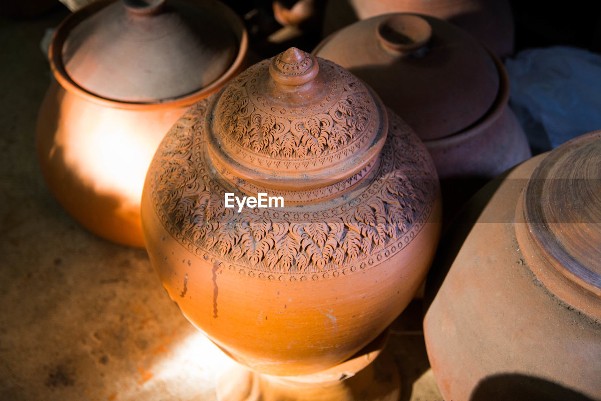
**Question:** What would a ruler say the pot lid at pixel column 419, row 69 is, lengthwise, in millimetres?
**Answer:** 258

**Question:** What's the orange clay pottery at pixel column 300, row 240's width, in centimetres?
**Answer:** 38.2

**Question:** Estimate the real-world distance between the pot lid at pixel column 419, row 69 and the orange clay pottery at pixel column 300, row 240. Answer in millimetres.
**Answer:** 383

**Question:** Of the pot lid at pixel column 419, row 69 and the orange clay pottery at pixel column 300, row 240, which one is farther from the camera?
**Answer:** pot lid

